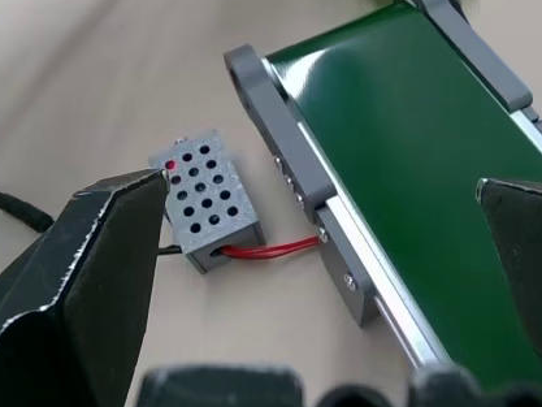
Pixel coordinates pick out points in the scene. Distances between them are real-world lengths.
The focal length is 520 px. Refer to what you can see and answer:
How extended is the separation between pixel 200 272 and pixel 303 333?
59 millimetres

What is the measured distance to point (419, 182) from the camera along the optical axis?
209mm

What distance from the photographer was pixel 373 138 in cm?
22.0

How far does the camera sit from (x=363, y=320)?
0.236 meters

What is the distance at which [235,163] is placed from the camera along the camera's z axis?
29.1cm

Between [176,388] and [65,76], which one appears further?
[65,76]

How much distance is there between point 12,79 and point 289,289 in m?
0.230

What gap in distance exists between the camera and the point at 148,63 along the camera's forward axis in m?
0.328

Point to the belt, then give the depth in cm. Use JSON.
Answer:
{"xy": [424, 146], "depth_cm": 21.6}

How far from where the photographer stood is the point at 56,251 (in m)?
0.066

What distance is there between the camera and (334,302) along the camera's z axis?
254mm

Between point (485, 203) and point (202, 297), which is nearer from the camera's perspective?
point (485, 203)

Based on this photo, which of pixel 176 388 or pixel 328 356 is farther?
pixel 328 356

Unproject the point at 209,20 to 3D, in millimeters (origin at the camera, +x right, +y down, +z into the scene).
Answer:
(-41, -124, 339)

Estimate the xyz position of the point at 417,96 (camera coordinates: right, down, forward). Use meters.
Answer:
(0.066, -0.048, 0.226)

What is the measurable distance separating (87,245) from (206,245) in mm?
175

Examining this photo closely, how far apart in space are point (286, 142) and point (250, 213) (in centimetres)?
4.5

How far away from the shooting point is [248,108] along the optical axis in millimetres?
242
